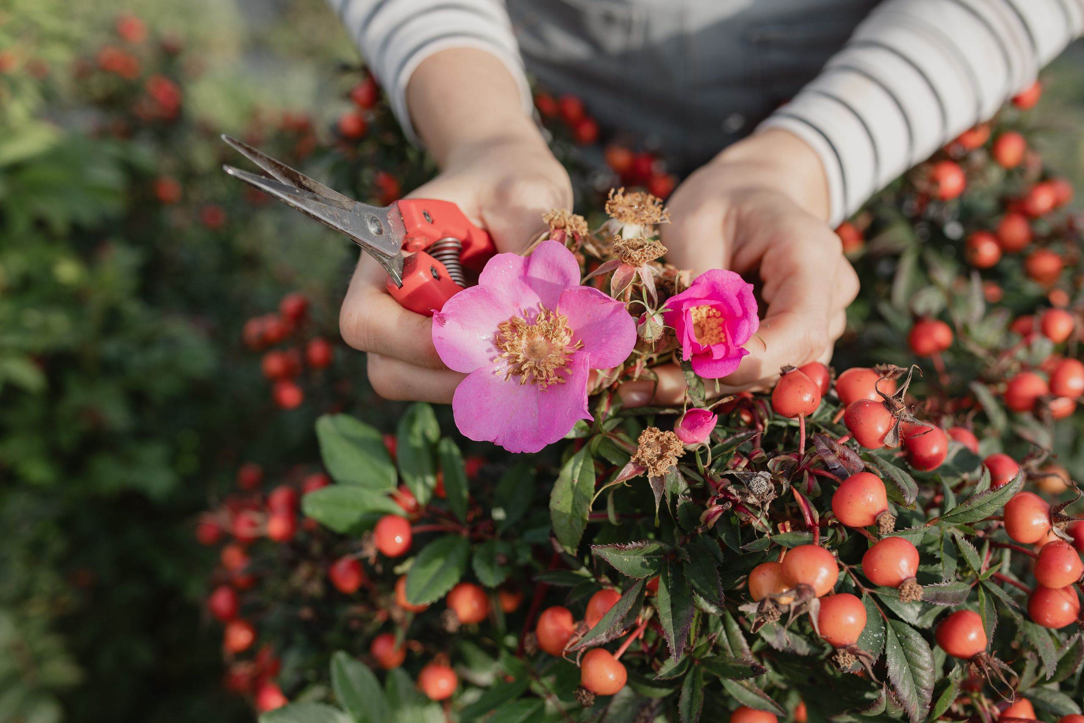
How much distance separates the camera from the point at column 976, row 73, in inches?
Around 16.1 inches.
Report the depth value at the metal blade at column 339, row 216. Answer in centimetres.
Around 26.7 centimetres.
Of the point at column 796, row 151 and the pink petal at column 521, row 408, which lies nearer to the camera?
The pink petal at column 521, row 408.
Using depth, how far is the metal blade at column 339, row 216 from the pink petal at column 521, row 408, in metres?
Around 0.090 metres.
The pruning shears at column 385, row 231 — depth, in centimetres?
Around 27.9 centimetres.
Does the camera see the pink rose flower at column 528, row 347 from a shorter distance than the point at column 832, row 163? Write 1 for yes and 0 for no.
1
